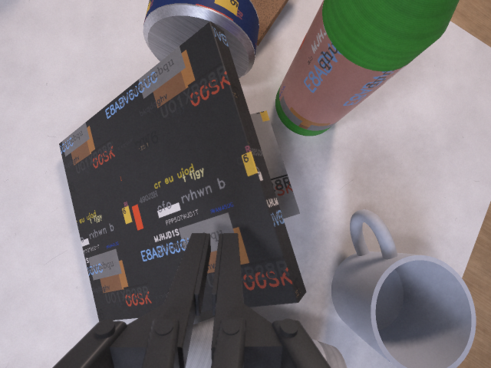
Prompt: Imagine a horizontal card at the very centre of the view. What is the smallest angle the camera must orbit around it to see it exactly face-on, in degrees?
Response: roughly 12°

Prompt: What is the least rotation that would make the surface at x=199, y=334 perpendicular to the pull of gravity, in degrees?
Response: roughly 60°

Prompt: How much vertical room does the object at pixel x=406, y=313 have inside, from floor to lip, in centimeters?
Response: roughly 6.0 centimetres

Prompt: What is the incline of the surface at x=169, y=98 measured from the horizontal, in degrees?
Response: roughly 39°

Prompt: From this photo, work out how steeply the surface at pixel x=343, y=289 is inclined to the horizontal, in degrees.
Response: roughly 86°

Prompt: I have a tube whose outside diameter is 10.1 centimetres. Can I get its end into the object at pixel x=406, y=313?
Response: no

